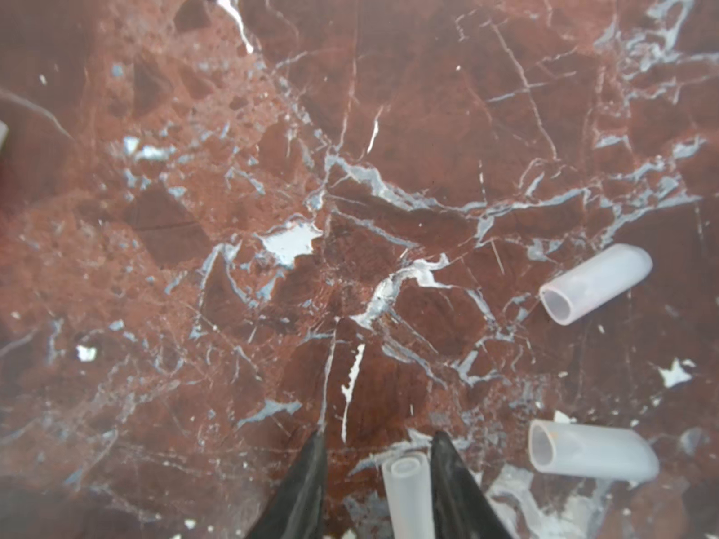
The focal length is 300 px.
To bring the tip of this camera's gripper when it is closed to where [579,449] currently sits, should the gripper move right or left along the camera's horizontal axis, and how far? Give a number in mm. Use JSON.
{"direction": "right", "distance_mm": 68}

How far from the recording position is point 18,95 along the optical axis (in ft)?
0.40

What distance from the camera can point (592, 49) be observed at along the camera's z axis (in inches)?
5.22

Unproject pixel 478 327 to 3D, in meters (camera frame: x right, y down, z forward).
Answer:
(0.046, 0.021, 0.113)

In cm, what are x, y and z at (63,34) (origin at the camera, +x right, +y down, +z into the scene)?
(-11.7, -8.7, 12.7)

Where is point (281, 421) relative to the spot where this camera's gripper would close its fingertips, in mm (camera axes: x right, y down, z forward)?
(-33, -2, 13)

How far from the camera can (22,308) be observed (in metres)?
0.11

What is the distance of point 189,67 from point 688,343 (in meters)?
0.23

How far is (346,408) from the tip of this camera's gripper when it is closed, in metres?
0.02

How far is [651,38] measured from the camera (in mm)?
134

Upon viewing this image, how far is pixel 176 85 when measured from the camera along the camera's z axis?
4.93 inches

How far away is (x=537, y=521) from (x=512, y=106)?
0.15 meters

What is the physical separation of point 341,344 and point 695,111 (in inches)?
7.27

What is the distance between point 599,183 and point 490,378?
0.296ft

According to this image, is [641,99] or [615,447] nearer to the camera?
[615,447]

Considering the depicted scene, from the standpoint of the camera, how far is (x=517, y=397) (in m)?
0.11

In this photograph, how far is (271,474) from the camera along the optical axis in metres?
0.10

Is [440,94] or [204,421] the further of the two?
[440,94]

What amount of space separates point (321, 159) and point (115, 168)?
77mm

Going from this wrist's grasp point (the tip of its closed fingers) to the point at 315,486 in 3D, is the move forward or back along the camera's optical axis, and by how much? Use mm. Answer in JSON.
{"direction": "back", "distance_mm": 17}

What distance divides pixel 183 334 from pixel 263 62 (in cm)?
10.5

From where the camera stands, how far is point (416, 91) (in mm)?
127

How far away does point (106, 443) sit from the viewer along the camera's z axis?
106mm

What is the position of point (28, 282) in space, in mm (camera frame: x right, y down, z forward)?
(-116, 4, 113)
